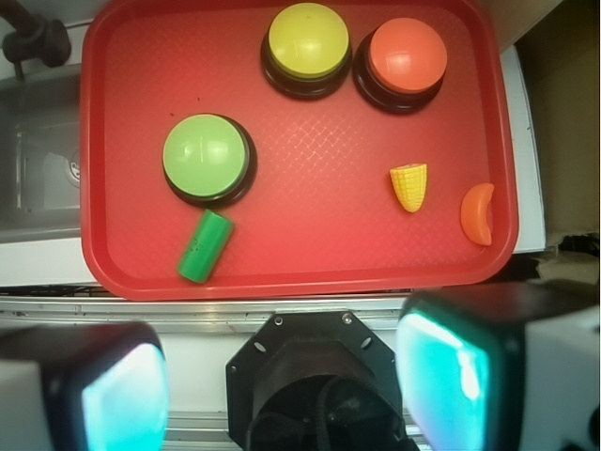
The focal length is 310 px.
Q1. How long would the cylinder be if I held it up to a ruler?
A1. Around 0.062 m

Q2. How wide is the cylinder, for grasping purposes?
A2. Around 0.029 m

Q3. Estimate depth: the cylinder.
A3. Around 0.269 m

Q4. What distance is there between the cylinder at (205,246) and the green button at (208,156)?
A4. Around 0.078 m

